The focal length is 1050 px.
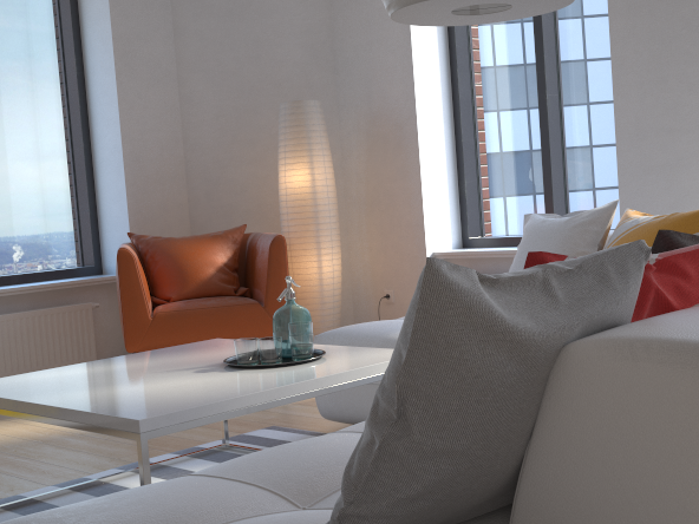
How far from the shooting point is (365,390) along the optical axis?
4043 millimetres

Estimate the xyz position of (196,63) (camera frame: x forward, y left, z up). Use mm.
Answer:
(6588, 959, 1247)

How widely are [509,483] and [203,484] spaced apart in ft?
2.14

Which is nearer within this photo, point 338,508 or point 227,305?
point 338,508

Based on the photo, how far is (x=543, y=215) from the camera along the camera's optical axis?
451cm

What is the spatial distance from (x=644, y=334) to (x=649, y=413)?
11cm

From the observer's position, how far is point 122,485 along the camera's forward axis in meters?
3.63

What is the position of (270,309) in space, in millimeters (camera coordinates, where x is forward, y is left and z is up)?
(5459, 409, -250)

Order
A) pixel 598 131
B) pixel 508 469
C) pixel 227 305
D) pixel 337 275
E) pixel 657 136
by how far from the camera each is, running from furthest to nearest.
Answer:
pixel 337 275
pixel 598 131
pixel 227 305
pixel 657 136
pixel 508 469

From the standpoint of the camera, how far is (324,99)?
21.7 ft

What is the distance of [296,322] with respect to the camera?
3340mm

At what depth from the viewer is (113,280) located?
20.8 ft

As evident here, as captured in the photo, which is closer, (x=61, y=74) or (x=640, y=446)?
(x=640, y=446)

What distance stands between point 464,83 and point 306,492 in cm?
479

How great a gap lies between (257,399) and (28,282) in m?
3.81

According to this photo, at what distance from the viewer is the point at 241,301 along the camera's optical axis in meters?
5.48

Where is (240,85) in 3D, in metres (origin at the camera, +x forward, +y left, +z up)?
(6.60, 0.69, 1.11)

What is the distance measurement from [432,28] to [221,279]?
199 centimetres

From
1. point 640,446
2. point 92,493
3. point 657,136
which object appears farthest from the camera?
point 657,136

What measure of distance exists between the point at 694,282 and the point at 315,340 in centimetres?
257

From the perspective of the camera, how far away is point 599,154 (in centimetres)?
585

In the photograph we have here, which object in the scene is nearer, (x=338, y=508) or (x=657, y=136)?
(x=338, y=508)

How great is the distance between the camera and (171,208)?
6.55 m
